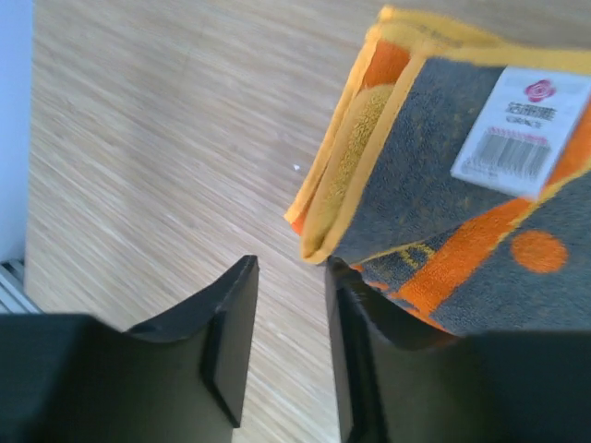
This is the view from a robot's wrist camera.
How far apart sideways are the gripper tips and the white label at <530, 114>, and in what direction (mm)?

86mm to the right.

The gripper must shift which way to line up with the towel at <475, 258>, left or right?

Right.

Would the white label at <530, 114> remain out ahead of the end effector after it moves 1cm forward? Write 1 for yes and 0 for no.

1

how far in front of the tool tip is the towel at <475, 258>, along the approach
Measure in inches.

0.4in.

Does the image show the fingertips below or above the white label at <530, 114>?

Below.

